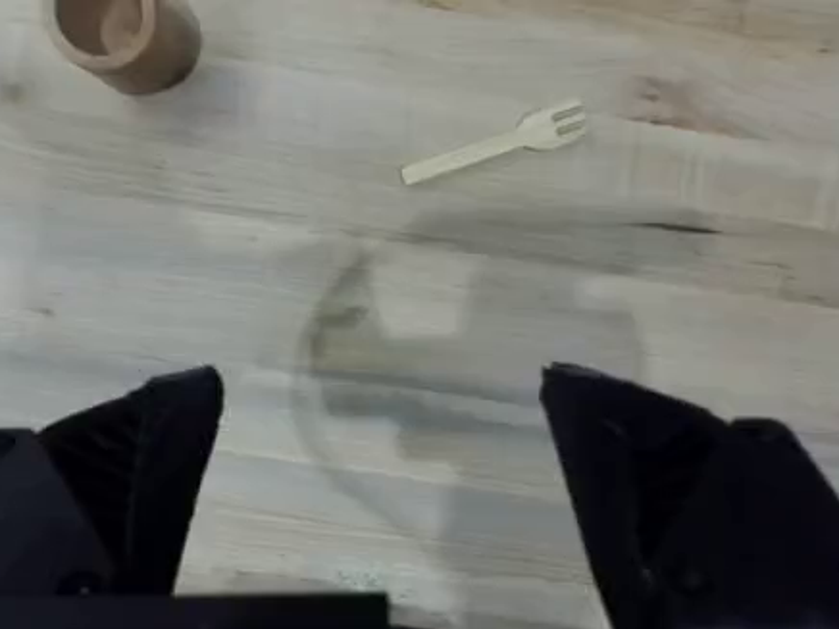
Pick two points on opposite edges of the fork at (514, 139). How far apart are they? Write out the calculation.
Real span ≈ 11.4 cm
Opposite edges: (401, 178), (585, 116)
Span in pixels = √((585 - 401)² + (178 - 116)²) = 194 px
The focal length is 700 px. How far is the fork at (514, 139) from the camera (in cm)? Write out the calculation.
Distance from the camera = focal length × real span / span in pixels = 700 × 11.4 / 194 = 41.1 cm
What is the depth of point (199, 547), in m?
0.45
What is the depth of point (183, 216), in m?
0.42
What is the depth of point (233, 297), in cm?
42.9
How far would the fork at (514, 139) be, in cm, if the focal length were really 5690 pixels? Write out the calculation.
Distance from the camera = focal length × real span / span in pixels = 5690 × 11.4 / 194 = 334.4 cm
